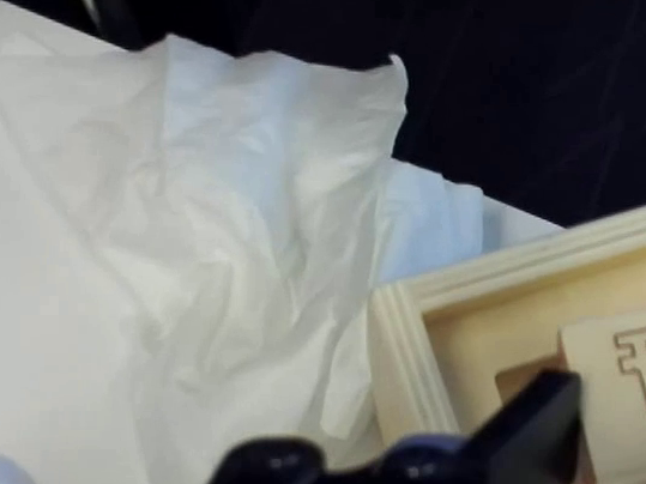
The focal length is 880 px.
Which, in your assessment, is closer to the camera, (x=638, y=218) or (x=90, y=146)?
(x=638, y=218)

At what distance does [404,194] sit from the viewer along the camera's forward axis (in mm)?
316

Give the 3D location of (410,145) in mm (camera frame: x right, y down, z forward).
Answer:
(132, -143, 1322)

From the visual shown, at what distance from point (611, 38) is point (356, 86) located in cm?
110.3

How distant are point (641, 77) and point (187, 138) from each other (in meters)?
1.152

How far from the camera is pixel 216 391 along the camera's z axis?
29.9 cm

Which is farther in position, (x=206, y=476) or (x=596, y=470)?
(x=206, y=476)

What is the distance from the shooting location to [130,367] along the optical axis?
13.84 inches

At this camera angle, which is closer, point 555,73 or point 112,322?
point 112,322

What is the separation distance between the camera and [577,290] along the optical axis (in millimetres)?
205

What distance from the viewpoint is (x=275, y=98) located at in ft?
1.238

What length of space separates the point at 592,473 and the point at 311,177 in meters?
0.227

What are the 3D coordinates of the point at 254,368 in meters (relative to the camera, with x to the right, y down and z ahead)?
(-0.022, 0.042, 0.298)

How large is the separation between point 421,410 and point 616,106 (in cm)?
124.2

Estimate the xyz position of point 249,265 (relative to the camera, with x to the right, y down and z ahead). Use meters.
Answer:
(-0.026, 0.009, 0.333)

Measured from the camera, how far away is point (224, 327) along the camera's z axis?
32.6cm

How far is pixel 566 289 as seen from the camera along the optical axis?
0.672ft

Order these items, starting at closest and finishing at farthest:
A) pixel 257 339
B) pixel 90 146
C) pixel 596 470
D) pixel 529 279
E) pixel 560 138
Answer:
pixel 596 470 → pixel 529 279 → pixel 257 339 → pixel 90 146 → pixel 560 138

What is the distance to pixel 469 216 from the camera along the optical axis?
0.340 meters

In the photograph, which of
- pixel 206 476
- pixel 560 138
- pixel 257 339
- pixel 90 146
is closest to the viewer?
pixel 206 476

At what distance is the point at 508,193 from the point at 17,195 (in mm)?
992

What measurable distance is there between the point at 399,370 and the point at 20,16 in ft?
0.950

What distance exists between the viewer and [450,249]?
12.67 inches
